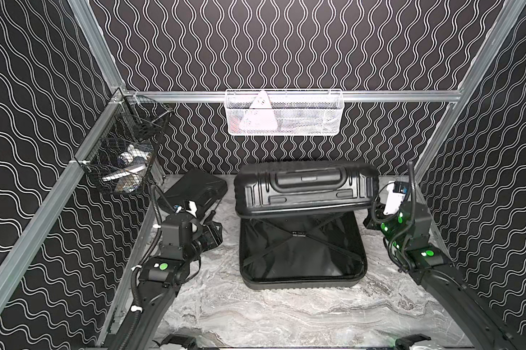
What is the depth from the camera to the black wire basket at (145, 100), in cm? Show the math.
Opposite edges: (118, 89), (172, 110)
Real span ≈ 19.0 cm
Span in pixels = √((172 − 118)² + (110 − 89)²) = 58 px
Focal length ≈ 270 px
Depth = focal length × real span / span in pixels = 270 × 19.0 / 58 = 88.4 cm
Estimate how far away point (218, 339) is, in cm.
80.4
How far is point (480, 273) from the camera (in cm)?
87.0
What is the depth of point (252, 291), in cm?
88.9
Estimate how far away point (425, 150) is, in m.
1.141
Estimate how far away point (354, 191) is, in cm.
69.3
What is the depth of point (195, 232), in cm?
65.9
